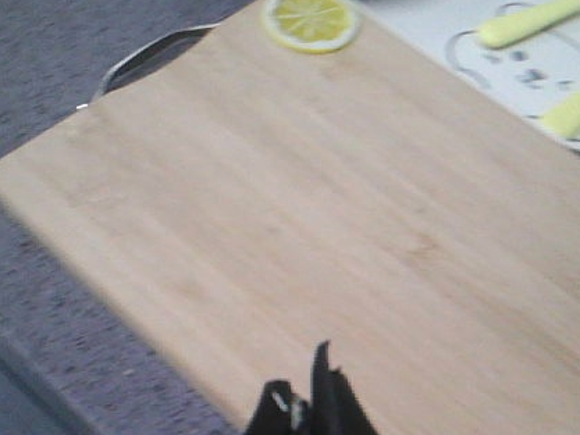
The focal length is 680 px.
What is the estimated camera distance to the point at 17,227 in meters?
0.342

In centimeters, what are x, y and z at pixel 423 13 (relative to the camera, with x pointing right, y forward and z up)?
(9.1, 47.4, 13.9)

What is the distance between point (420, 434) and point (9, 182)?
22.8cm

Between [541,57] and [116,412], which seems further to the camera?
[541,57]

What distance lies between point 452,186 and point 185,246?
0.147 meters

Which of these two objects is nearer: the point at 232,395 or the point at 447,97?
the point at 232,395

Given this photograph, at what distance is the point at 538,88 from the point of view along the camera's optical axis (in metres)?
0.445

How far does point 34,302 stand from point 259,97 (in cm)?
16.4

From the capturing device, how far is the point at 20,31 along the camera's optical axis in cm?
42.0

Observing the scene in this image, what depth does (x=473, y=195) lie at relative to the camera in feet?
1.210

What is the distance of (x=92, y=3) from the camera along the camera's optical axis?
44.2 centimetres

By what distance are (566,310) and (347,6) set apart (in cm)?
23.0

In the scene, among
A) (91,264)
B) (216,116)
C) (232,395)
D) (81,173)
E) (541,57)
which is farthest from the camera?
(541,57)

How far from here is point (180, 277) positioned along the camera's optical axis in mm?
319

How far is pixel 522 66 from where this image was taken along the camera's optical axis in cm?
45.6

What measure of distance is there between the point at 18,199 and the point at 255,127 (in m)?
0.127

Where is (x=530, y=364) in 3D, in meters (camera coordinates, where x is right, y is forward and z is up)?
(0.110, 0.313, -0.068)

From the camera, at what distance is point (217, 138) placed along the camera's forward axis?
37.1 centimetres

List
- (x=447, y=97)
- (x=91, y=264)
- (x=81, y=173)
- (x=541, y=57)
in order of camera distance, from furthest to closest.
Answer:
(x=541, y=57)
(x=447, y=97)
(x=81, y=173)
(x=91, y=264)

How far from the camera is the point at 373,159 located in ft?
1.232

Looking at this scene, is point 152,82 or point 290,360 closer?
point 290,360

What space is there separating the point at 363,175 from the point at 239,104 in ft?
0.266

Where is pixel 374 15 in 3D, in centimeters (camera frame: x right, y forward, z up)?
(5.7, 46.7, 13.5)
